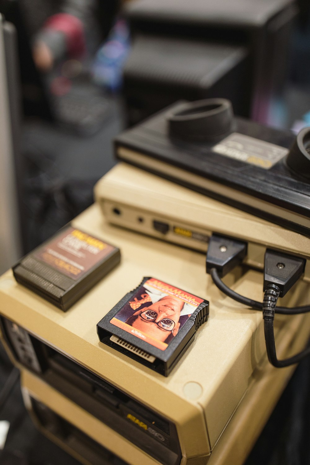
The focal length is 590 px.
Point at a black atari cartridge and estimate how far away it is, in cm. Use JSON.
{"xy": [154, 324], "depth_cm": 41.6}
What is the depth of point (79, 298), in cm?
46.2
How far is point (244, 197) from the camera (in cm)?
47.3
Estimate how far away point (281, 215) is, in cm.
45.5
